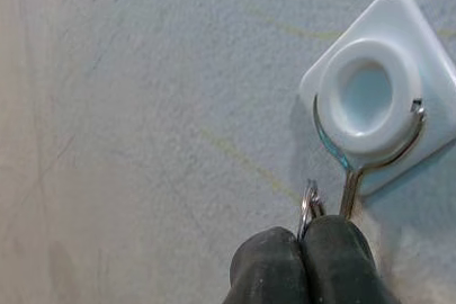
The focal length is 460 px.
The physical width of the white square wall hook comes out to 3.5 cm.
